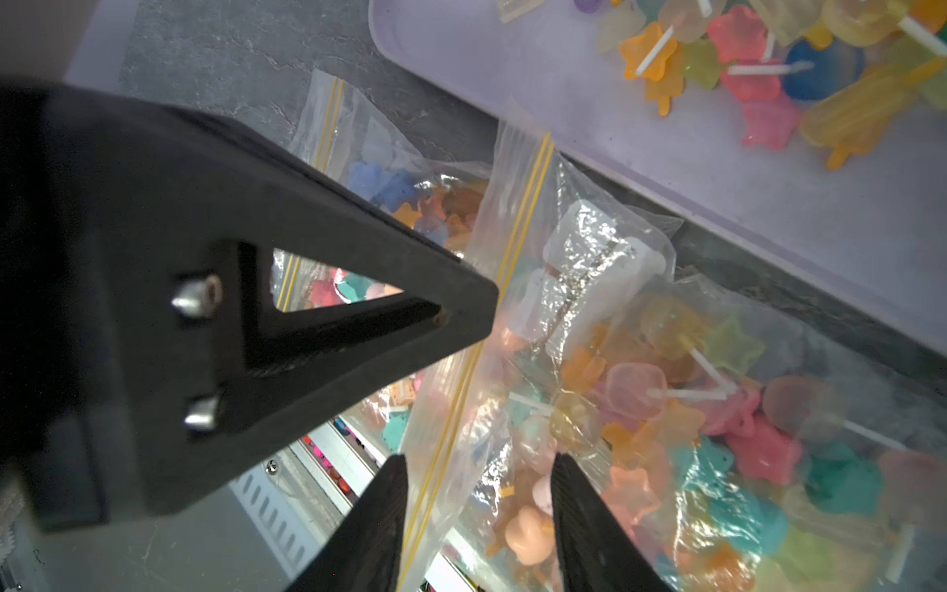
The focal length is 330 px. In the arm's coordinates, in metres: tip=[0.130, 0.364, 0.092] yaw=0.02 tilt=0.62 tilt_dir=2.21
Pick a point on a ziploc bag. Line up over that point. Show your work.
Ziploc bag: at (567, 251)
Where the gripper would land: (524, 417)
Offset right in the picture ≈ 0.019 m
Offset up in the picture ≈ 0.066 m
Picture right, in the arm's axes = (cos(yaw), sin(yaw)) = (cos(0.02), sin(0.02)) = (1.000, 0.020)
Picture up, in the arm's axes = (-sin(yaw), cos(yaw)) = (-0.020, 1.000)
Move = offset right · picture right + offset up · picture up = 0.019 · (1.000, 0.020) + 0.066 · (-0.020, 1.000) = (0.018, 0.066) m
Target = tip + move = (0.130, 0.364) + (0.018, 0.066) = (0.148, 0.430) m
Length of the move = √(0.018² + 0.066²) = 0.068 m
Lined up to begin with (within 0.02 m)? 0.068 ≥ 0.02, so no
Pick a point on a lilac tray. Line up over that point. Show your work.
Lilac tray: at (850, 227)
Where the gripper would land: (524, 417)
Offset right in the picture ≈ 0.116 m
Offset up in the picture ≈ 0.074 m
Picture right, in the arm's axes = (cos(yaw), sin(yaw)) = (cos(0.02), sin(0.02)) = (1.000, 0.020)
Picture up, in the arm's axes = (-sin(yaw), cos(yaw)) = (-0.020, 1.000)
Move = offset right · picture right + offset up · picture up = 0.116 · (1.000, 0.020) + 0.074 · (-0.020, 1.000) = (0.115, 0.076) m
Target = tip + move = (0.130, 0.364) + (0.115, 0.076) = (0.245, 0.440) m
Length of the move = √(0.115² + 0.076²) = 0.138 m
Lined up to begin with (within 0.02 m)? 0.138 ≥ 0.02, so no
